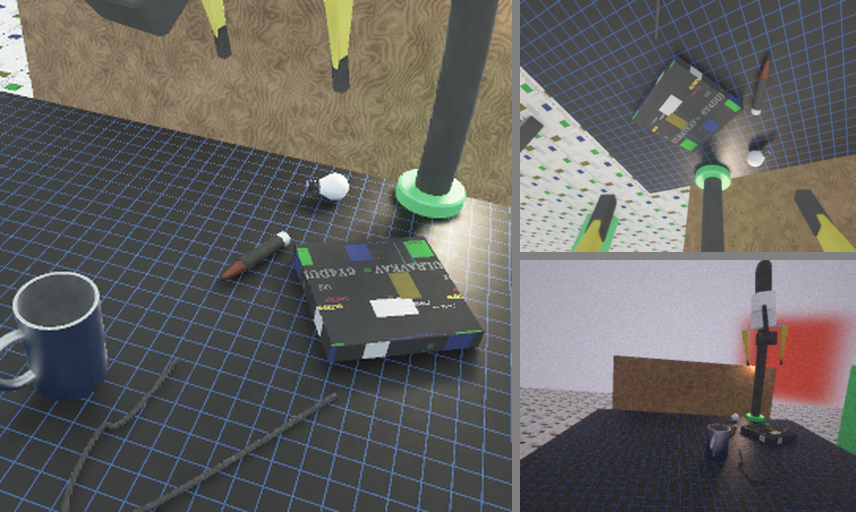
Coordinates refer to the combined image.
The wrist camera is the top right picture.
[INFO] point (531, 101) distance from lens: 1491 mm
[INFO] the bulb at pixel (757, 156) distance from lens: 472 mm
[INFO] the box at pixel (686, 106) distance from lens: 406 mm
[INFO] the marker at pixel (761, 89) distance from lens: 373 mm
